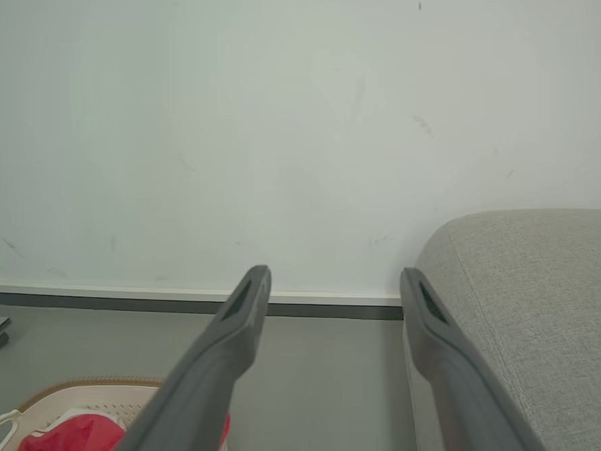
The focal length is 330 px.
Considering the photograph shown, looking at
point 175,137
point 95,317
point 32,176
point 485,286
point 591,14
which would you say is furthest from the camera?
point 95,317

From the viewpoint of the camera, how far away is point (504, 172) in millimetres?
542

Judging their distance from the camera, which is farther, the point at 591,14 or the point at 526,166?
the point at 526,166

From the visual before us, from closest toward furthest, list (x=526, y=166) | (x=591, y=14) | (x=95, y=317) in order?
(x=591, y=14) → (x=526, y=166) → (x=95, y=317)

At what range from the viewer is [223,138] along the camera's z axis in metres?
0.605

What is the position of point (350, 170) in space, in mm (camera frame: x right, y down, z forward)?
(88, -97, 591)

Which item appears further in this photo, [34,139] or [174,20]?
[34,139]

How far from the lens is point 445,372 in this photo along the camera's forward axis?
0.068m

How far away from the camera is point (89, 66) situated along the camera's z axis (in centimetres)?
59.0

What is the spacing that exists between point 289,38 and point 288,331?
55.4 centimetres

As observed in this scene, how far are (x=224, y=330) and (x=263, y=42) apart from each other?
1.758 feet

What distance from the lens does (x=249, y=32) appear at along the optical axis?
52.4cm

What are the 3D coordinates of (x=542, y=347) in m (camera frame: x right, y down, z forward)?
(0.192, 0.096, 0.235)

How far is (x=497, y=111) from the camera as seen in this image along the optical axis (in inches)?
19.82

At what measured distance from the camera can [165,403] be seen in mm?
64

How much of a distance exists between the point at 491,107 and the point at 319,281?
453mm

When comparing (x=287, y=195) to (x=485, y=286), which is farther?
(x=287, y=195)

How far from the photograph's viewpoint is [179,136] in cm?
61.9

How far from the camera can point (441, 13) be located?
0.465 m

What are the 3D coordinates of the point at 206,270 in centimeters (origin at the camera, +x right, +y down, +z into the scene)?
(-20.5, 9.9, 75.0)

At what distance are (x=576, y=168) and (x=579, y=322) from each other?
15.97 inches

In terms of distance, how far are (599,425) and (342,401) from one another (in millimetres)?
447

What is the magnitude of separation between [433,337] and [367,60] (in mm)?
518
